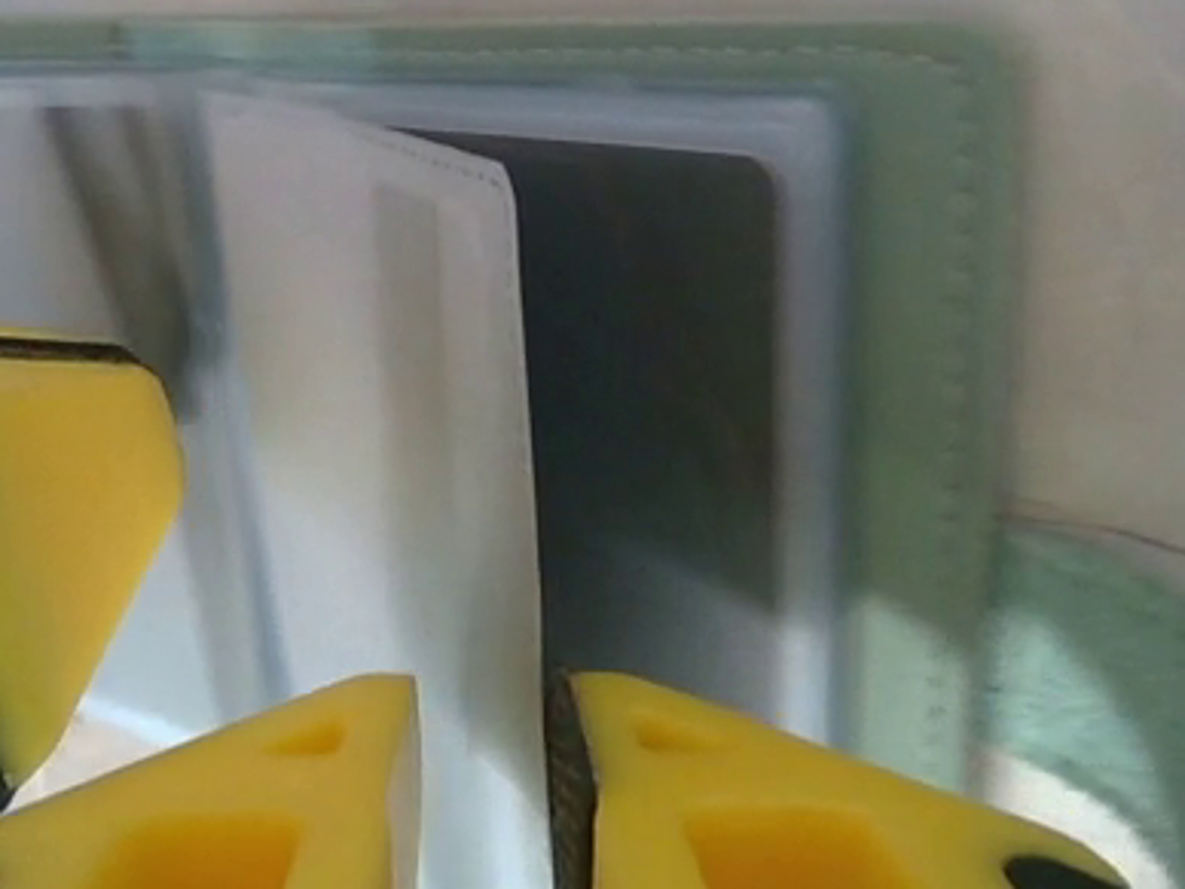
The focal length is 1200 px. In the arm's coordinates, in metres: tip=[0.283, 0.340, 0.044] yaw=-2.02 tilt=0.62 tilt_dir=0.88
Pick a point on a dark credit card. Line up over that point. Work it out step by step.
Dark credit card: at (642, 371)
Where the gripper would land: (650, 576)
Gap right in the image ≈ -0.002 m
Gap up in the image ≈ 0.020 m
Image right, in the arm's axes = (cos(yaw), sin(yaw)) = (cos(-2.02), sin(-2.02)) = (-0.434, -0.901)
Image up, in the arm's axes = (-sin(yaw), cos(yaw)) = (0.901, -0.434)
Move = gap right × image right + gap up × image up = -0.002 × (-0.434, -0.901) + 0.020 × (0.901, -0.434) = (0.019, -0.007) m
Goal = tip + move = (0.283, 0.340) + (0.019, -0.007) = (0.302, 0.333) m
Length of the move = √(0.019² + (-0.007)²) = 0.02025 m
Already lined up (within 0.02 m)? 0.02025 ≥ 0.02, so no
